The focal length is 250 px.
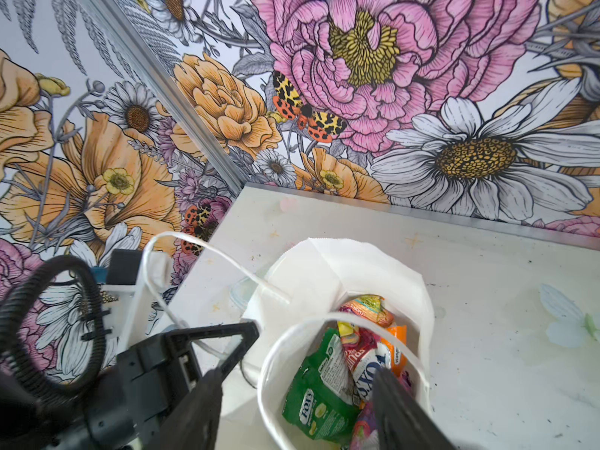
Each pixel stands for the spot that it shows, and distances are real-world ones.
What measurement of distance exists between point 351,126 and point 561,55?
0.258m

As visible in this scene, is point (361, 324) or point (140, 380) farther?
point (361, 324)

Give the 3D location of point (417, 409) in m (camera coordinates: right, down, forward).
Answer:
(0.033, 0.049, 0.070)

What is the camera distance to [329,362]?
334mm

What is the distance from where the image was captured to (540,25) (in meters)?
0.255

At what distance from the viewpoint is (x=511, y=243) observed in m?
0.428

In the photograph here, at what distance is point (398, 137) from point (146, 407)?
0.451 m

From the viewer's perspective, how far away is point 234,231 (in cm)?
70.7

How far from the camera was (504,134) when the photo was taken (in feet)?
1.137

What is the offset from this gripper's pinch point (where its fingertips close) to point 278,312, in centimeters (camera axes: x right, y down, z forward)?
(-2.3, 3.4, 17.6)

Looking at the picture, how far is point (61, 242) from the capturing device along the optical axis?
49.8 centimetres

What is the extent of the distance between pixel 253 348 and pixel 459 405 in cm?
31.1

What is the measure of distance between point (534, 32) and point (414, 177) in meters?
0.236

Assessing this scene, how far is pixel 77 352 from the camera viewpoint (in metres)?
0.550

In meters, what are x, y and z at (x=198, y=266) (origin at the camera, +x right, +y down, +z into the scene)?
(-0.275, 0.106, 0.682)

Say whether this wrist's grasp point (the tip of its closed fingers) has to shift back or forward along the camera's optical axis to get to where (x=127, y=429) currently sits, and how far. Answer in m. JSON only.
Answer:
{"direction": "forward", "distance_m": 0.085}

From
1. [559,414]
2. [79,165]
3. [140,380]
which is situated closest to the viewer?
[140,380]

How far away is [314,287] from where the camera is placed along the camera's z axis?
306 mm

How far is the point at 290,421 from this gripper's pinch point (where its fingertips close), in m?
0.273

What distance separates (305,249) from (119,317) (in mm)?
176

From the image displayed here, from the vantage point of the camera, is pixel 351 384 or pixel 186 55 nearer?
pixel 351 384

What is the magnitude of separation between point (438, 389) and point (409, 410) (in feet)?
1.253

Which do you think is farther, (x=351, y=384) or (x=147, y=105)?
(x=147, y=105)

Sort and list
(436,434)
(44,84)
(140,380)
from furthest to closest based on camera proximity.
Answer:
(44,84)
(140,380)
(436,434)

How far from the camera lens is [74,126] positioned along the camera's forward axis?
0.485m

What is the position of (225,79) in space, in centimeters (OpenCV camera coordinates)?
(-14.6, -26.6, 50.6)

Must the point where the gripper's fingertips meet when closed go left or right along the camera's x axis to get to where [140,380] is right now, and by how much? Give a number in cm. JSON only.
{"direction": "left", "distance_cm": 11.2}
